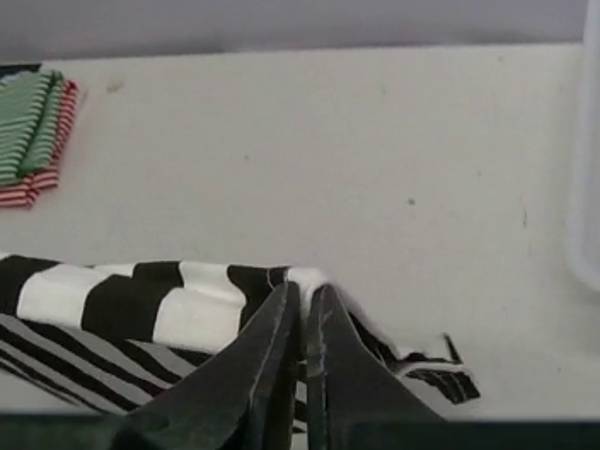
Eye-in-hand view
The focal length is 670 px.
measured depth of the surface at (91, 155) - 861mm.
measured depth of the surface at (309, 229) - 689mm.
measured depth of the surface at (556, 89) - 686mm.
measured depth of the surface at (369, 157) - 716mm.
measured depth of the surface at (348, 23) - 796mm.
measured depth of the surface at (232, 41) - 879mm.
